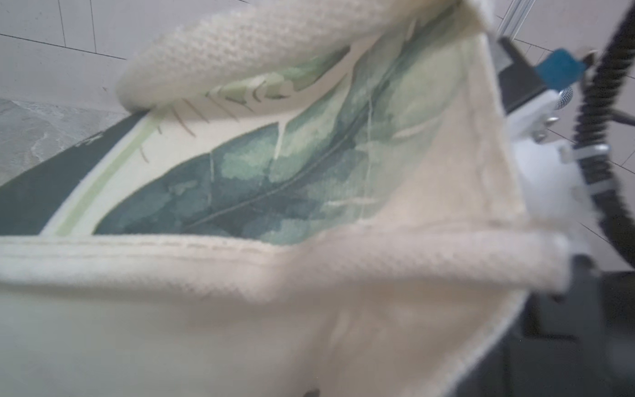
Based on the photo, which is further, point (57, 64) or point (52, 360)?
point (57, 64)

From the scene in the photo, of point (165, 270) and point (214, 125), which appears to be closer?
point (165, 270)

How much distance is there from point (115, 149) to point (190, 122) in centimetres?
2.7

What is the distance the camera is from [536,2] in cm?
75.5

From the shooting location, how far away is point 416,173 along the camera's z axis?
0.06 meters

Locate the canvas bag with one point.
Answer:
[181, 342]

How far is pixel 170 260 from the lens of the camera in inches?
3.20

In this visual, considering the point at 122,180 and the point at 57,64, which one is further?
the point at 57,64

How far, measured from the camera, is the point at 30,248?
0.09 m

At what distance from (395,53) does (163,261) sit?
0.253ft

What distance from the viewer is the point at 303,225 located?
81 millimetres

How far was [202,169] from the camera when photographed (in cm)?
10.1

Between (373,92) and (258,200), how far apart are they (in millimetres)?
43

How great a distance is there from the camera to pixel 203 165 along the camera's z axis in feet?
0.33

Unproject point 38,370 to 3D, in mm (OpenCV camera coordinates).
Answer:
(-97, 56, 104)

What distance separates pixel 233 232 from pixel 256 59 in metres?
0.05

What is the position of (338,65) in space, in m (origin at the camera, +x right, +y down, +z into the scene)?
(0.006, -0.034, 0.089)

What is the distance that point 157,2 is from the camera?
511 millimetres
